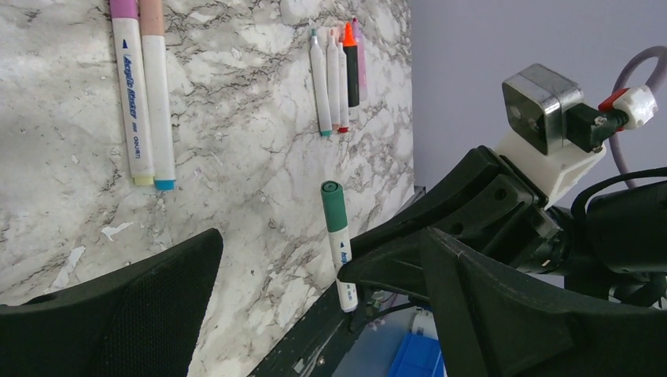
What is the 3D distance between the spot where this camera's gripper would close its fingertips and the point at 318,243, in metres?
0.260

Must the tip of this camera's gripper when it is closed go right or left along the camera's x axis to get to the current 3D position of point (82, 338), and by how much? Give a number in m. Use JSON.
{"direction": "left", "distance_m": 0.042}

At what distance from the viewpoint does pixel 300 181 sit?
360 millimetres

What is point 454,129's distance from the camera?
718 mm

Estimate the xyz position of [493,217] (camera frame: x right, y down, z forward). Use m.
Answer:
(0.092, 0.014, 0.199)

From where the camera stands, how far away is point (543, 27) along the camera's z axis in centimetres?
59.0

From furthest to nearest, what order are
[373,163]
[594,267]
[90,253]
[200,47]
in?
[373,163]
[594,267]
[200,47]
[90,253]

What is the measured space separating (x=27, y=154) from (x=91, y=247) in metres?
0.056

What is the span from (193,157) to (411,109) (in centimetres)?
54.7

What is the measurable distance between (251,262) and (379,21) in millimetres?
416

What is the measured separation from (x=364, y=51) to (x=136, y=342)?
472 mm

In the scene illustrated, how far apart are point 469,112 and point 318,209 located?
0.453 m

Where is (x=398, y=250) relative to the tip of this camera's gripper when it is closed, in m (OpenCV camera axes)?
(0.047, 0.019, 0.070)

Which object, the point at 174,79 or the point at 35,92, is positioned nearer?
the point at 35,92

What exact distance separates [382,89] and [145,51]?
0.409 m

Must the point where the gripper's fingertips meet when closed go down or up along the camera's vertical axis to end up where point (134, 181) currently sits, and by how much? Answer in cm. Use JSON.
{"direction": "up", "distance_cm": 2.5}

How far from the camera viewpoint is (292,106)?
13.33 inches

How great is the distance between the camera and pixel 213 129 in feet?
0.833

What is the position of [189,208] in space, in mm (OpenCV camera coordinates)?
(-104, 11, 240)

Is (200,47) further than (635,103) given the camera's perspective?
Yes

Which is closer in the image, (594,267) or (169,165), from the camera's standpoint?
(169,165)

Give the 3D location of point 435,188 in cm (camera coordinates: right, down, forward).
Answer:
(6.8, -0.3, 23.5)

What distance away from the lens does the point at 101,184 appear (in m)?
0.187

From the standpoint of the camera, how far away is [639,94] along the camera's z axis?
0.574 ft

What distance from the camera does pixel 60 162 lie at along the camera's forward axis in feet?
0.555

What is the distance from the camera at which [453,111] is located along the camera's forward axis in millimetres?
706

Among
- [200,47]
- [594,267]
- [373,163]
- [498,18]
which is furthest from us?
[498,18]
